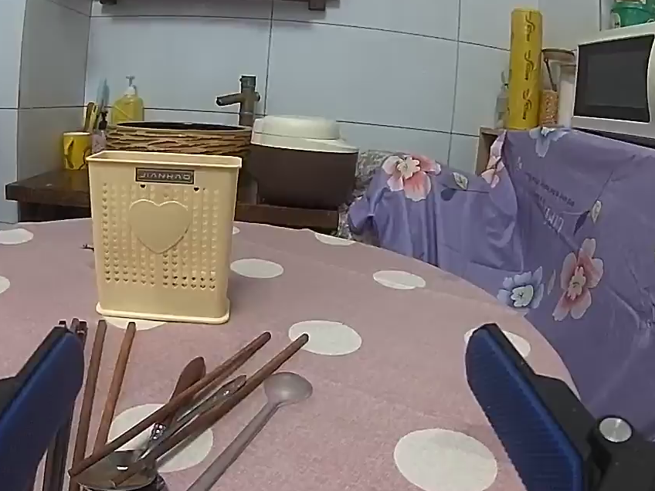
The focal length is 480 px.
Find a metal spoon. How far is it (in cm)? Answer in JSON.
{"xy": [126, 470], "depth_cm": 22.8}
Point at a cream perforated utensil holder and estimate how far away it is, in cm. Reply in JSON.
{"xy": [164, 208], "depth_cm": 42.3}
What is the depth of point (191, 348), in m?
0.395
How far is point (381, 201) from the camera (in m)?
0.980
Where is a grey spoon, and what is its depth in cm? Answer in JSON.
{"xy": [284, 387], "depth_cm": 33.7}
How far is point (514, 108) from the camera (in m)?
1.208
